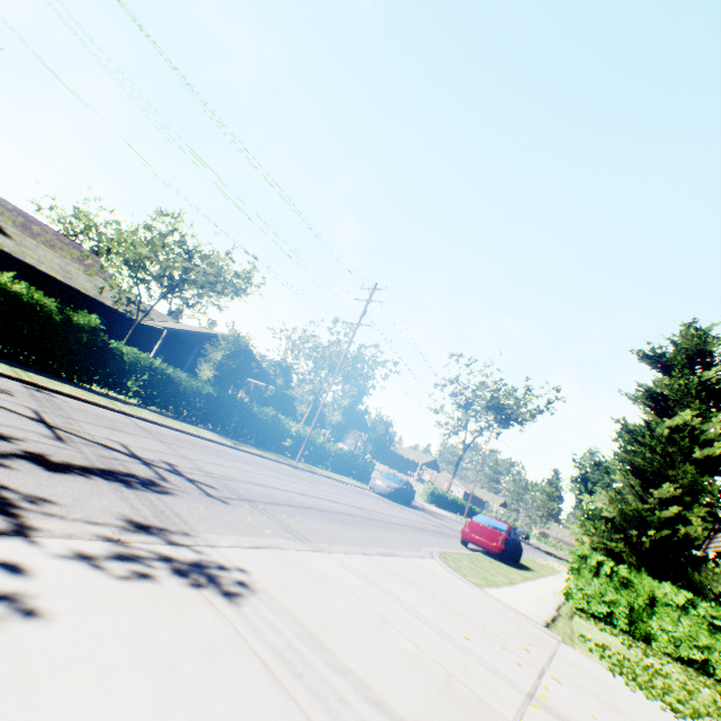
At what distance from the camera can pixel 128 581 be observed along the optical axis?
2.90 m

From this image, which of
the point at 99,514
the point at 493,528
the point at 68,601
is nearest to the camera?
the point at 68,601

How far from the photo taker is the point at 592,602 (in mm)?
11102

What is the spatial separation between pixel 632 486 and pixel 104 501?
57.4ft

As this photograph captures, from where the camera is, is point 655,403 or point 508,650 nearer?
point 508,650

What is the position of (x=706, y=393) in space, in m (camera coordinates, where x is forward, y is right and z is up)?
(14.30, 13.75, -1.32)

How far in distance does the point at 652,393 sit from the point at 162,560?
17.9 m

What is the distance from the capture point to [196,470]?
8055 millimetres

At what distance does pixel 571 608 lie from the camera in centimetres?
1088

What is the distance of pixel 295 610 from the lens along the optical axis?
354 cm

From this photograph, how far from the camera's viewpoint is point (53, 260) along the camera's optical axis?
25156 mm

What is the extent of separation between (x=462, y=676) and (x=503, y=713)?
45 cm

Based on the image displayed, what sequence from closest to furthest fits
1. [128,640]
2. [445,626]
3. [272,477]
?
[128,640] → [445,626] → [272,477]

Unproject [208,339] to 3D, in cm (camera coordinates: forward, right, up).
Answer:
(2736, -1150, 158)

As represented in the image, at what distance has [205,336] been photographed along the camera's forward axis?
1067 inches

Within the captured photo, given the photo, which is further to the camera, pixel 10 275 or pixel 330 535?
pixel 10 275

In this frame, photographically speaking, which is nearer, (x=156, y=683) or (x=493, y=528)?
(x=156, y=683)

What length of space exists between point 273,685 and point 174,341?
31.9 m

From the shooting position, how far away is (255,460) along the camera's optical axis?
14.4 metres

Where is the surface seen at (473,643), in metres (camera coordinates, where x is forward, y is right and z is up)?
(4.80, 1.51, -3.77)

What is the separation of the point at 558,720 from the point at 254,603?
3449mm

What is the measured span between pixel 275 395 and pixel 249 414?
23928 millimetres

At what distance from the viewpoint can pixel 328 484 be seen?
16766mm
